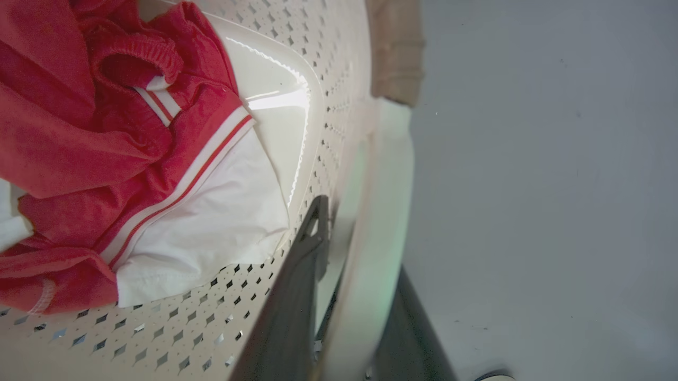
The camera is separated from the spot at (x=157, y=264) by 7.7 in.
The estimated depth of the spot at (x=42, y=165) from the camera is 5.8 in.
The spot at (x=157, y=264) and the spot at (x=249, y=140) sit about 4.7 in from each other.
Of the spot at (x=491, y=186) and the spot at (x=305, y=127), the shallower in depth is the spot at (x=305, y=127).
